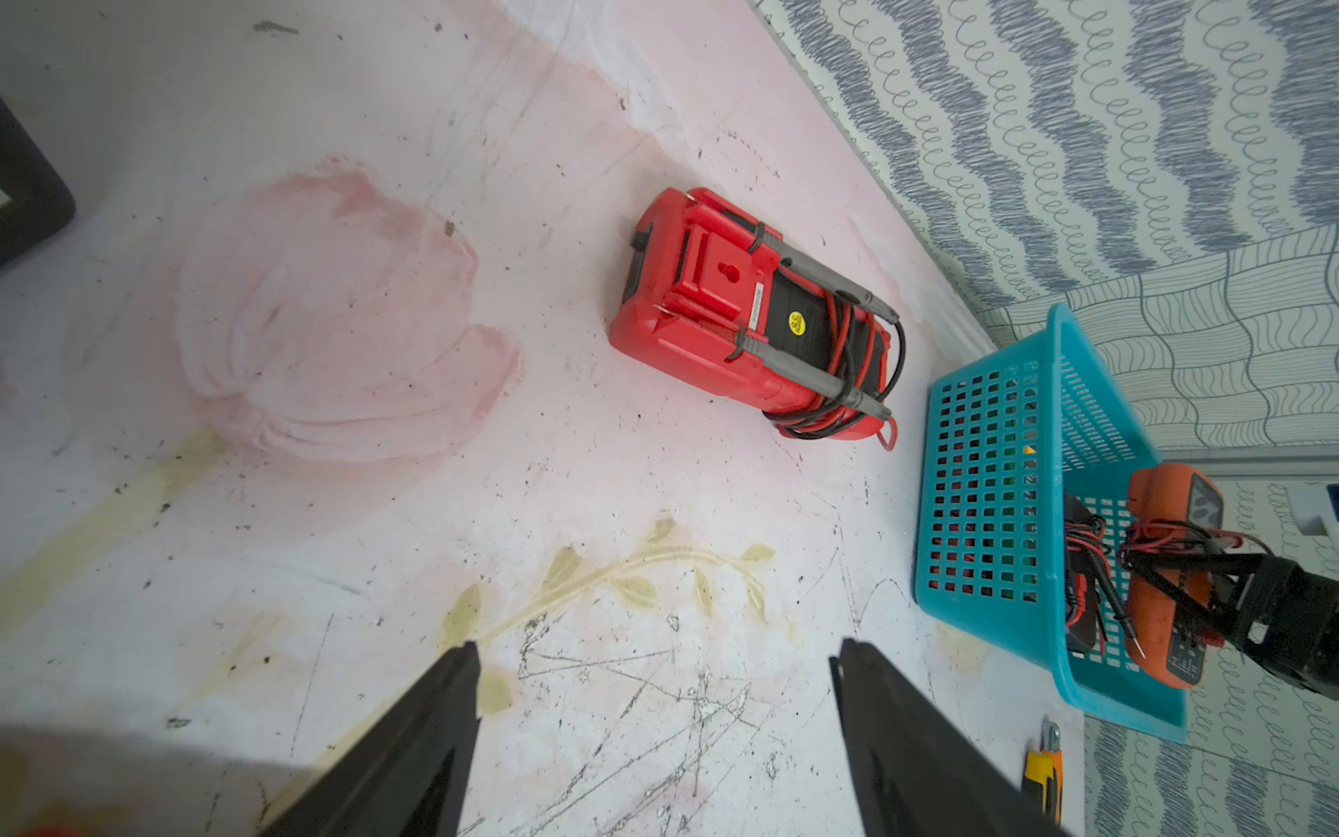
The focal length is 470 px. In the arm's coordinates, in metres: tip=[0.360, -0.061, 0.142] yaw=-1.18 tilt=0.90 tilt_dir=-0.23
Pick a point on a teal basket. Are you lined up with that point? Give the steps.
Teal basket: pixel (1034, 431)
Spot straight below the gripper: (483, 595)
Gap right in the picture ~ 0.355 m
Gap up in the picture ~ 0.086 m
Picture right, in the arm's axes = (cos(yaw), sin(yaw)) = (cos(-1.18), sin(-1.18)) = (0.381, -0.925)
Picture up, in the arm's axes = (-sin(yaw), cos(yaw)) = (0.925, 0.381)
Move = gap right * picture right + gap up * picture up = 0.355 * (0.381, -0.925) + 0.086 * (0.925, 0.381) = (0.215, -0.296) m
Target = tip + move = (0.360, -0.061) + (0.215, -0.296) = (0.575, -0.357) m
Distance to move = sqrt(0.215**2 + (-0.296)**2) = 0.366 m
Lined up (within 0.02 m)? 0.366 >= 0.02, so no
